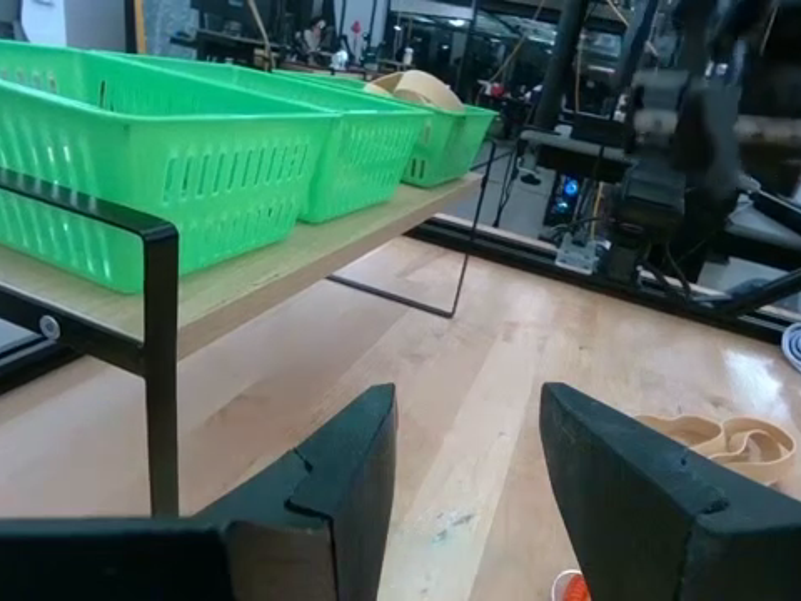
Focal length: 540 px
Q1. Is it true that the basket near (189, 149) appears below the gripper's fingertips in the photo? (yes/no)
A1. no

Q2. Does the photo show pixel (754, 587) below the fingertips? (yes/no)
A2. yes

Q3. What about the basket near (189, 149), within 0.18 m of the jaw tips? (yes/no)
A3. yes

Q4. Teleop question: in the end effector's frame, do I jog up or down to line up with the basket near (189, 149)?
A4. up

